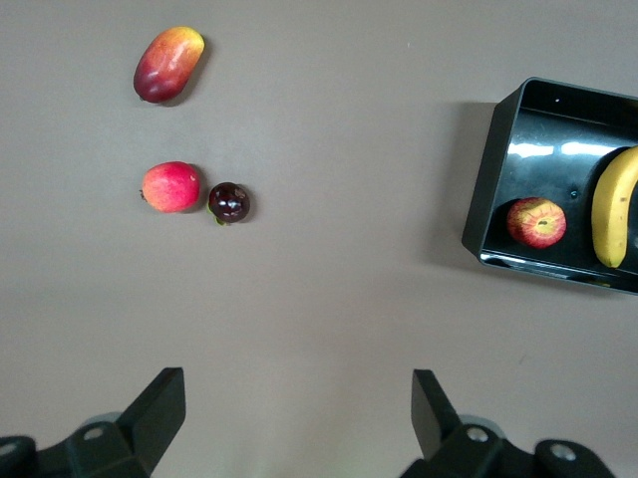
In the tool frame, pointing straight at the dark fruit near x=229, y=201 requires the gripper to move up.
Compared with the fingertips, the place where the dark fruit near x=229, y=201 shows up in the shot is higher.
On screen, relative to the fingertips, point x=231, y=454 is lower.
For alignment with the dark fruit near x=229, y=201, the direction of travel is left.
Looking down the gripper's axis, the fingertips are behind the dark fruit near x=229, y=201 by 40.1cm.
